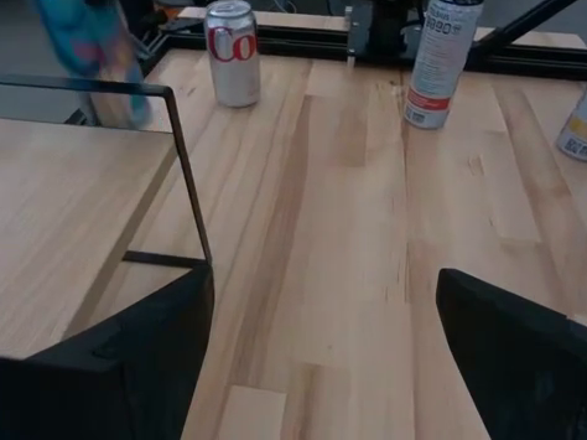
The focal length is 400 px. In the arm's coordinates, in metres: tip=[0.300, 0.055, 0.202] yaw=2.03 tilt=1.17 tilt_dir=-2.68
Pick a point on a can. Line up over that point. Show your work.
Can: pixel (452, 11)
Spot straight below the gripper: below the image
Offset right in the image ~ 0.151 m
Offset up in the image ~ 0.391 m
Image right, in the arm's axes = (cos(yaw), sin(yaw)) = (cos(2.03), sin(2.03)) = (-0.443, 0.896)
Image up, in the arm's axes = (-sin(yaw), cos(yaw)) = (-0.896, -0.443)
Move = offset right * image right + offset up * image up = 0.151 * (-0.443, 0.896) + 0.391 * (-0.896, -0.443) = (-0.417, -0.038) m
Goal = tip + move = (0.300, 0.055) + (-0.417, -0.038) = (-0.117, 0.017) m
Length of the move = sqrt((-0.417)**2 + (-0.038)**2) = 0.419 m
Lined up before moving (within 0.02 m)? 0.419 >= 0.02, so no
